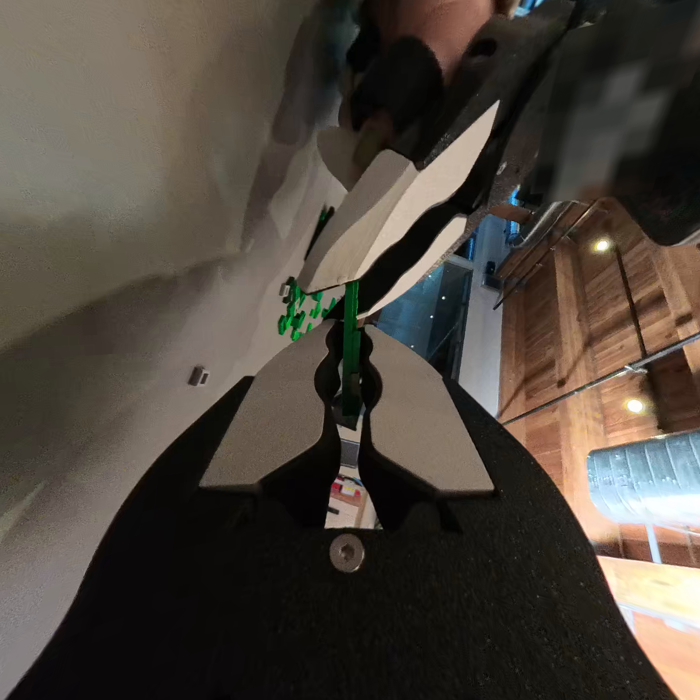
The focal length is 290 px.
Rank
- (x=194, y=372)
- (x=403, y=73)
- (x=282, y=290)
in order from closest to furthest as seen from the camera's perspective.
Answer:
(x=403, y=73)
(x=194, y=372)
(x=282, y=290)

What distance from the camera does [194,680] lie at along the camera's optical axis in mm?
37

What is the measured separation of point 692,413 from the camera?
2.334 m

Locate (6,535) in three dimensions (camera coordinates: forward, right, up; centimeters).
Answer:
(6.8, -7.9, -4.3)

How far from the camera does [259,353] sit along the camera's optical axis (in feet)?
0.649

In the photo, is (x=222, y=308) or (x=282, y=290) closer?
(x=222, y=308)

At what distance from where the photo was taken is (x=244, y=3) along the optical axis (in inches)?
3.26

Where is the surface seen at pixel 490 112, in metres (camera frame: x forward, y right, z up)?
(0.101, 0.048, 0.082)

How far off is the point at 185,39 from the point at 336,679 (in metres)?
0.125

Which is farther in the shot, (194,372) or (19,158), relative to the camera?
(194,372)

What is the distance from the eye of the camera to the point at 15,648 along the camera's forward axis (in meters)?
0.082

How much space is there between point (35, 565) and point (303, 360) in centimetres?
9.0

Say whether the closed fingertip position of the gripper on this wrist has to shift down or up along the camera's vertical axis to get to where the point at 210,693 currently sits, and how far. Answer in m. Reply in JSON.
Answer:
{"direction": "down", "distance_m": 0.052}

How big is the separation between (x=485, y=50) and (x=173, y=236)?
0.371ft

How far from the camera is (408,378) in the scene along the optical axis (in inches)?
3.72

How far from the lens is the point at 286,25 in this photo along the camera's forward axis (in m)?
0.105

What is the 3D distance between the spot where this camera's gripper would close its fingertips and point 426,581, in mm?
108

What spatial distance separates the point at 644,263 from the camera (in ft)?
10.713

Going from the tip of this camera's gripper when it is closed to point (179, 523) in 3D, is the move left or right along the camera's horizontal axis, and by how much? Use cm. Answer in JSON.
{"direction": "left", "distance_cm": 3.3}

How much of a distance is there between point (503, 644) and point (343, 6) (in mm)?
232

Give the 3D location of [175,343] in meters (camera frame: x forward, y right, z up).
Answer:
(0.105, -0.063, 0.002)

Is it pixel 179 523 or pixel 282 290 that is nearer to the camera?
pixel 179 523

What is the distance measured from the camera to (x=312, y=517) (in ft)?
0.447

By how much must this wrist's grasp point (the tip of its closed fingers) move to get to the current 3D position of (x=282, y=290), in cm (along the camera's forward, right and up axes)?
(5.2, -4.5, 3.0)

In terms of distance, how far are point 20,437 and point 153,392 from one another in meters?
0.039

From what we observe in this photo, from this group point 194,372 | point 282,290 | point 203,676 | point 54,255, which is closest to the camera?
point 203,676

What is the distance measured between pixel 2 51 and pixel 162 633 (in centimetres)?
8.6
